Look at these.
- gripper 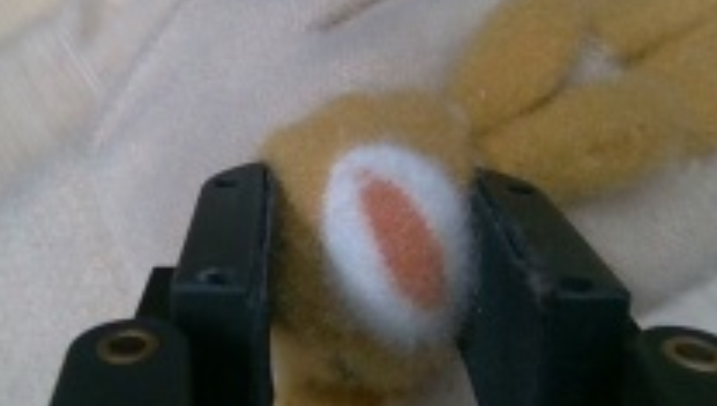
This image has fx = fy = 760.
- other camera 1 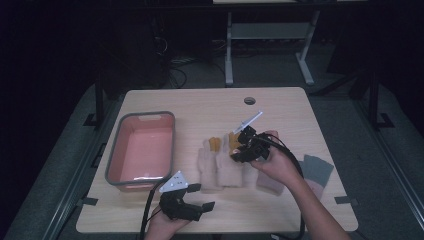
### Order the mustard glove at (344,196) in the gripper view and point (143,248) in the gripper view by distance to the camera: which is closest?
The mustard glove at (344,196) in the gripper view.

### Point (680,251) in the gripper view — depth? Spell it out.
Eleven centimetres.

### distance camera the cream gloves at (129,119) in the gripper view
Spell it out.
Thirteen centimetres.

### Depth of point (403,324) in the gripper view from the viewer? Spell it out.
Nine centimetres.

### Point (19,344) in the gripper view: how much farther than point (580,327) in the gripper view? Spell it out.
Six centimetres.

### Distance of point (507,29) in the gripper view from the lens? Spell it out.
Eleven centimetres.

